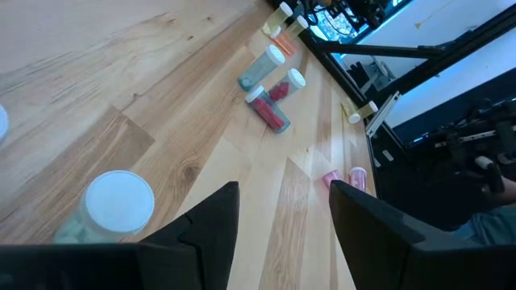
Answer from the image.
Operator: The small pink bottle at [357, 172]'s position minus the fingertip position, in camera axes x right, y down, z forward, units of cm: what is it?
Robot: (15.1, 2.3, 32.4)
